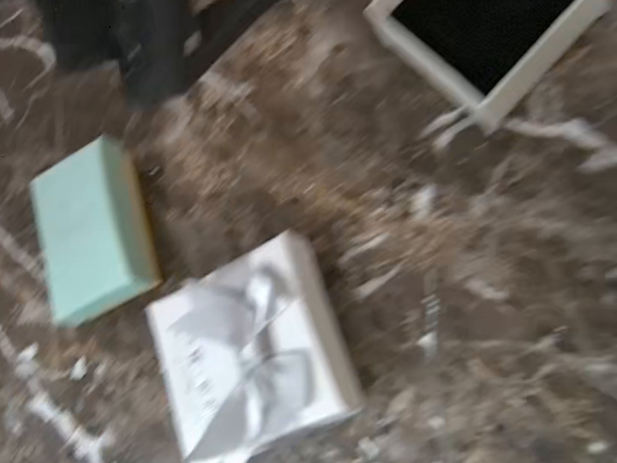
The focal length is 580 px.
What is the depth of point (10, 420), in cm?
32.7
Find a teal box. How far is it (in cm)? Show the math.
Location: (92, 234)
Edges: (76, 151), (110, 310)
Apparent span = √((110 - 76)² + (310 - 151)²) = 163 px
Physical span ≈ 8.3 cm
Distance from the camera = focal length · physical span / apparent span = 580 · 8.3 / 163 = 29.5 cm
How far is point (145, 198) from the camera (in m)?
0.324
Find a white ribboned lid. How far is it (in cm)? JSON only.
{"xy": [249, 357], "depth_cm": 23.6}
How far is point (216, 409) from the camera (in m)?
0.236
